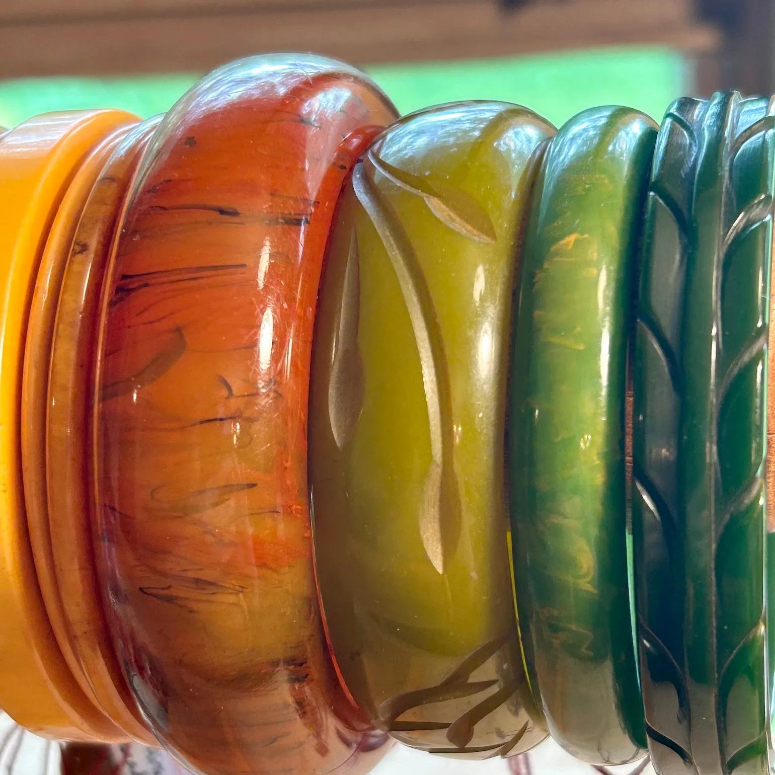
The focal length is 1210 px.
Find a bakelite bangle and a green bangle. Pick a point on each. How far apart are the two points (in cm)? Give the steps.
Bakelite bangle: at (426, 428), depth: about 14.4 cm
Green bangle: at (579, 433), depth: about 14.1 cm
Gap across the image: about 1.8 cm
Depth gap = 14.4 - 14.1 = 0.3 cm
Total distance = sqrt(gap across the image^2 + depth gap^2) = sqrt(1.8^2 + 0.3^2) = 1.8 cm
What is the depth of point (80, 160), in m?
0.173
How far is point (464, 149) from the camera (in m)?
0.154
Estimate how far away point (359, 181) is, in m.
0.157
